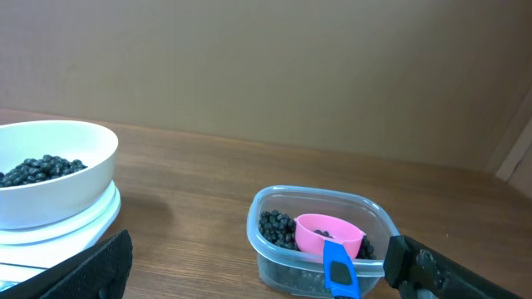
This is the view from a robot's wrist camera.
1. Looking at the gripper, is the white bowl @ x=37, y=203 off to its left or its right?
A) left
B) right
A
2. The gripper must shift which way to line up with the scale @ x=36, y=247, left or right?
A) right
B) left
B
3. How far is the scale @ x=36, y=247 from the tool's pointing line, up or down, in the wrist camera image?
A) 13 centimeters down
B) 13 centimeters up
A
4. Quick check: fingertips to the scale @ x=36, y=247, along the approach axis, how far?
A) 22 centimeters
B) 13 centimeters
B
